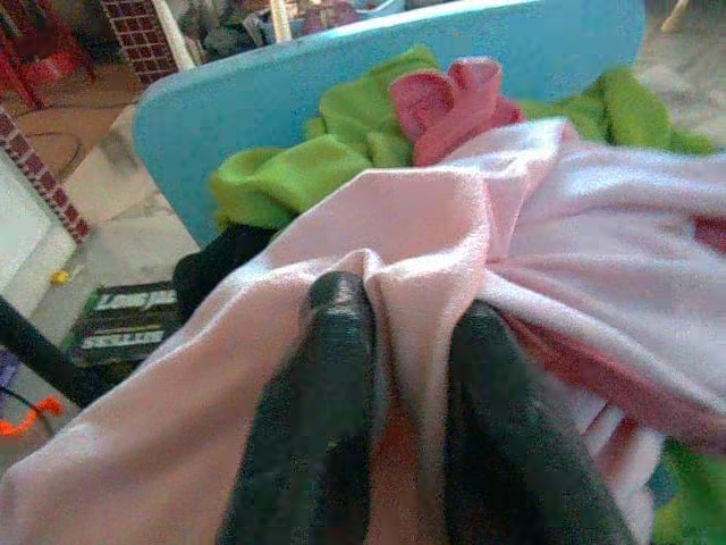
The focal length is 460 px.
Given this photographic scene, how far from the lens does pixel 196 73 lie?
0.286 metres

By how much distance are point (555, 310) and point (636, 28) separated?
337mm

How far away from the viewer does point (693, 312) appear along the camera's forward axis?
100mm

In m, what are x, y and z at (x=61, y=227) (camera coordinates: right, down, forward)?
(-0.698, -0.107, 1.034)

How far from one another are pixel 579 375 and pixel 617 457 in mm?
19

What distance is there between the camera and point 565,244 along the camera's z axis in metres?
0.113

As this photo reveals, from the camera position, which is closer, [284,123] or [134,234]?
[284,123]

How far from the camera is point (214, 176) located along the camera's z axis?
0.206 meters

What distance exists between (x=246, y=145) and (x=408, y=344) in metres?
0.259

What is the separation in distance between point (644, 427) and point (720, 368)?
0.019 meters

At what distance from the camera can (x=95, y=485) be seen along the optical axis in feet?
0.336

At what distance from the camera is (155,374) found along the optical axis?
111 mm

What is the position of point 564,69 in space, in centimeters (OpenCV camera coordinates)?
(14.1, -14.5, 31.9)

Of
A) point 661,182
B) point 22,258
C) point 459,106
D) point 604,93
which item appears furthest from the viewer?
point 22,258

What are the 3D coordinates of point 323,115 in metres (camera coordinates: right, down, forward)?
(-0.024, -0.090, 0.258)

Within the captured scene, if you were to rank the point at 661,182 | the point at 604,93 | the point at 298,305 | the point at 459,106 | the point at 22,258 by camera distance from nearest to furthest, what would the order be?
the point at 298,305, the point at 661,182, the point at 459,106, the point at 604,93, the point at 22,258

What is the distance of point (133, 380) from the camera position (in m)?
0.113

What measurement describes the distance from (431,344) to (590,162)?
102 millimetres

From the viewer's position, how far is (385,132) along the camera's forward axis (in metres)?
0.229

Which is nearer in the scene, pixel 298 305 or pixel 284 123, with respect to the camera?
pixel 298 305

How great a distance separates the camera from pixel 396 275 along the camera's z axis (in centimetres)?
8.1

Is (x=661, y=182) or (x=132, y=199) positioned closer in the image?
(x=661, y=182)

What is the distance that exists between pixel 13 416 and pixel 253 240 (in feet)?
2.827
